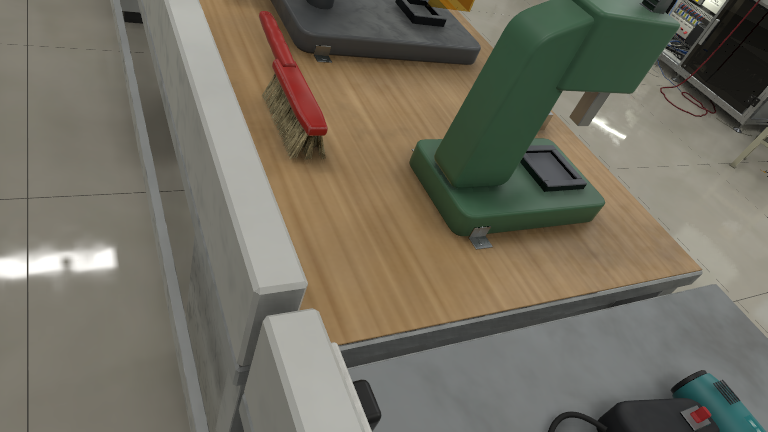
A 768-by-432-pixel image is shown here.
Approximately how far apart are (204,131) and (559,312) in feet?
1.61

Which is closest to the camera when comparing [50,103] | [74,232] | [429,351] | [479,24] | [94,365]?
[429,351]

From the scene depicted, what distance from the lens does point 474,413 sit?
21.13 inches

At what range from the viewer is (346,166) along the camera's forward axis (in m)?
0.75

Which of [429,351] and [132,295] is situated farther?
[132,295]

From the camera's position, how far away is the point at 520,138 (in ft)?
2.28

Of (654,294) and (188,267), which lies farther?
(188,267)

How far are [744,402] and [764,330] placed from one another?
1.82 m

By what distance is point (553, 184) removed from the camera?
2.573 feet

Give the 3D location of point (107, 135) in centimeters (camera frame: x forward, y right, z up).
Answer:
(180.0, -91.2, 26.5)

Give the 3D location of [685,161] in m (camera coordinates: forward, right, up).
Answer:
(3.020, 1.668, 0.302)

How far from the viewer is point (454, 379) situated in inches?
21.96

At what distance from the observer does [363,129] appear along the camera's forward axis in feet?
2.73

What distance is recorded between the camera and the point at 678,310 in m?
0.75

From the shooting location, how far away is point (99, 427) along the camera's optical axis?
1168 mm

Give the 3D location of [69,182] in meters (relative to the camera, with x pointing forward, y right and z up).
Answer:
(1.613, -0.930, 0.099)

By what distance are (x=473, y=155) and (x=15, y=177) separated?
146.6cm

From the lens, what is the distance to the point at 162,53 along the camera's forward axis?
749 millimetres

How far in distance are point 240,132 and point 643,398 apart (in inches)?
20.88

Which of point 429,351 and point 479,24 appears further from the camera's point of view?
point 479,24

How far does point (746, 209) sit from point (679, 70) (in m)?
1.45

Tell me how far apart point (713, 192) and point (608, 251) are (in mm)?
2489

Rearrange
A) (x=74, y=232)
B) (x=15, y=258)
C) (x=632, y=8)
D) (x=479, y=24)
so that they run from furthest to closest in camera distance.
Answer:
(x=479, y=24), (x=74, y=232), (x=15, y=258), (x=632, y=8)
